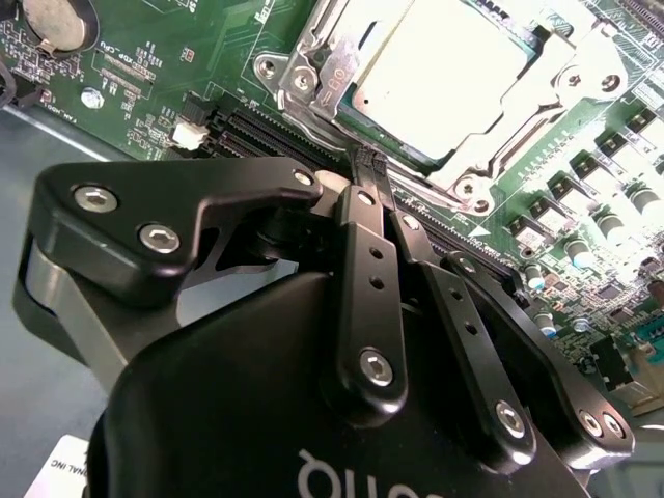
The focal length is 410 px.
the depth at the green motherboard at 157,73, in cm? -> ~14.7 cm
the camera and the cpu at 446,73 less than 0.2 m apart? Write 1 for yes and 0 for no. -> 1
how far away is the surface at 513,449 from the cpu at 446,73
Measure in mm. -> ~106 mm
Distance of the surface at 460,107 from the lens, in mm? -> ~134 mm
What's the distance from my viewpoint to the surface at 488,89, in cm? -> ~12.9 cm
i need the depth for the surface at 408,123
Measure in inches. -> ~5.5 in
